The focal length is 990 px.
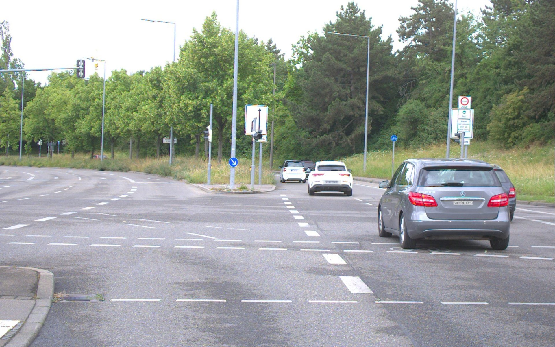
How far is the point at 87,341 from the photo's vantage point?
811 centimetres

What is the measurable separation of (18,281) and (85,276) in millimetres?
1465

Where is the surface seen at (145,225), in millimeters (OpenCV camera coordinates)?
(-2907, 1220, 22125)

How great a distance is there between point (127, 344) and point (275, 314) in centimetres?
206

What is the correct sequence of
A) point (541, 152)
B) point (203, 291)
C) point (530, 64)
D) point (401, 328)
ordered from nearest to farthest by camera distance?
point (401, 328) < point (203, 291) < point (541, 152) < point (530, 64)

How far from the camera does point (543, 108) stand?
7015cm

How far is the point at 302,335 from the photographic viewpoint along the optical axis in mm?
8454

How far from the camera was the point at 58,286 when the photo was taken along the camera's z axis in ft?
35.1

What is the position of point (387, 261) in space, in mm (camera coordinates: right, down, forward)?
(1639, 1330, 14528)

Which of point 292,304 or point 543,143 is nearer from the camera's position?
point 292,304

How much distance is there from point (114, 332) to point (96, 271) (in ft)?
13.8

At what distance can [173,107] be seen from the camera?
76.7m

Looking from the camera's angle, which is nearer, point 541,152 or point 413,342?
point 413,342

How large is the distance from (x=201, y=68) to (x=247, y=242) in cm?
4579

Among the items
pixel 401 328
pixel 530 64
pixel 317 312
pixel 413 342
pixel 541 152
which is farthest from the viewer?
pixel 530 64

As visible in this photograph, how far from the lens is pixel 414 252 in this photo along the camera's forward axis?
52.9ft

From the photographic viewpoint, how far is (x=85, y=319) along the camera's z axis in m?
9.15

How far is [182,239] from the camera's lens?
18045 millimetres

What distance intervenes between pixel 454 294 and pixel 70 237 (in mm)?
8965

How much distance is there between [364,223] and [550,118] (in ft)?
177

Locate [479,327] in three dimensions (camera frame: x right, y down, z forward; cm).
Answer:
(185, 142, 895)

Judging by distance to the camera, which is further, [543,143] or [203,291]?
[543,143]

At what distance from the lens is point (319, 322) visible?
9.08m
